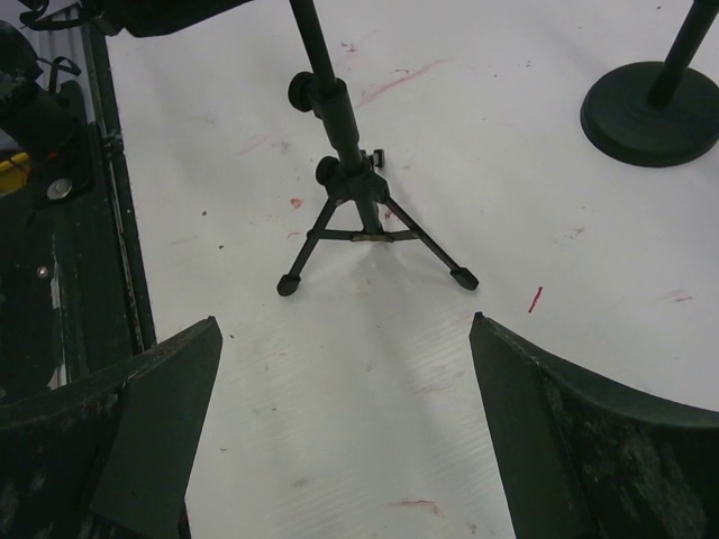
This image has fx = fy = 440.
hmm, the thin black rod located at <694, 33>... left of my hand or right?
Answer: right
Along the tool's pointing axis, how far past the tip is the thin black rod located at <694, 33>? A rough figure will do.
Answer: about 245 millimeters
